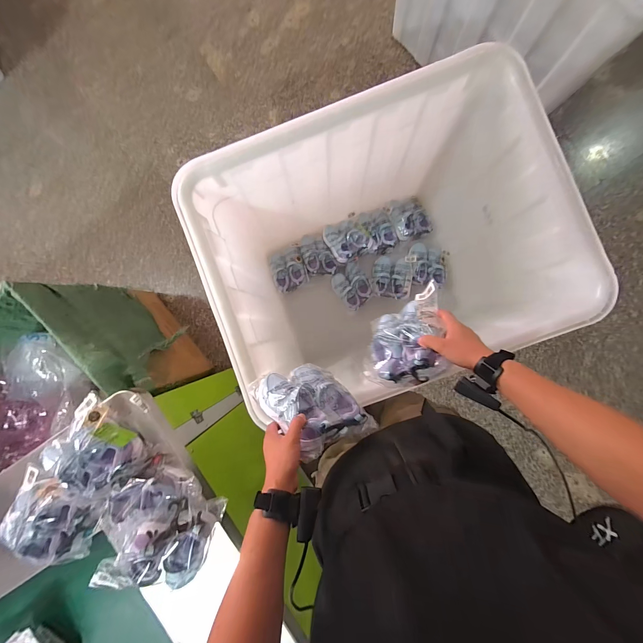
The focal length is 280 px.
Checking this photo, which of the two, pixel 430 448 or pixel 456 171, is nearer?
pixel 430 448

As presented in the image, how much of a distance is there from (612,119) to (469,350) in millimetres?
1676

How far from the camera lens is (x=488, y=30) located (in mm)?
1001

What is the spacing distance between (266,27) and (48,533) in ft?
6.966

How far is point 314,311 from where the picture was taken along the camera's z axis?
1315mm

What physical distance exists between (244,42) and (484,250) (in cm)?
157.2

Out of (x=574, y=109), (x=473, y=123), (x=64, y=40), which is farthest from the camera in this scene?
(x=64, y=40)

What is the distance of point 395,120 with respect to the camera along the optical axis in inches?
31.83

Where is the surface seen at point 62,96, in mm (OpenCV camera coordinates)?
(-1367, -1184, 1470)

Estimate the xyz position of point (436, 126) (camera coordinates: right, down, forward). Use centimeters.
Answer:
(37.3, -63.1, 90.1)

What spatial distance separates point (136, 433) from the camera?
24.97 inches

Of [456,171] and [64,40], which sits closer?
[456,171]

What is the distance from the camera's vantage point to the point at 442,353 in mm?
493

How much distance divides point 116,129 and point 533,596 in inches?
82.80

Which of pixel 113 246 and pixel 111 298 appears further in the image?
pixel 113 246

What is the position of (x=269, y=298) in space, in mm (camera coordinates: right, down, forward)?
(-223, -97, 1195)

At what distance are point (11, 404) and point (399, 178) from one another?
5.583 ft

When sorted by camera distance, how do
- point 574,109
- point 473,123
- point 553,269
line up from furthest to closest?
point 574,109 > point 473,123 > point 553,269

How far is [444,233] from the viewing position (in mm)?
1210

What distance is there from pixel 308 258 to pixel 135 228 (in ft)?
2.995

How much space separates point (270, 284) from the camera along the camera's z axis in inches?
50.14

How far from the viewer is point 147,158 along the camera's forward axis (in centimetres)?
142.2

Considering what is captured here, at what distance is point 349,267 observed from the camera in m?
1.302
